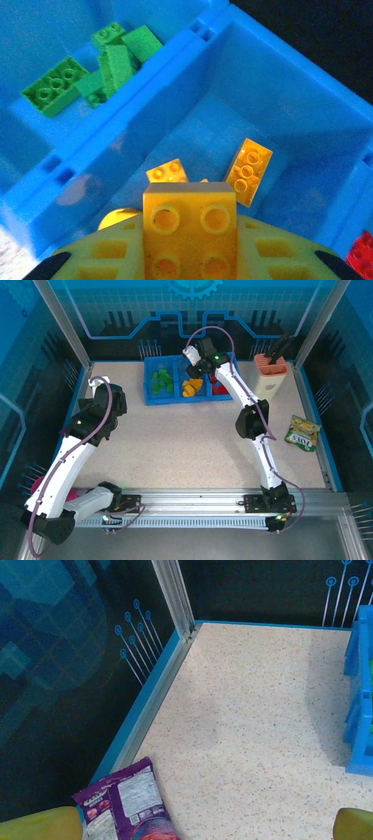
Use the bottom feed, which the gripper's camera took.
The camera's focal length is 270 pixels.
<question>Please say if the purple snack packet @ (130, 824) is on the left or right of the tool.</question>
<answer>left</answer>
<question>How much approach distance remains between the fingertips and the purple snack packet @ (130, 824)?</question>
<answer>204mm</answer>
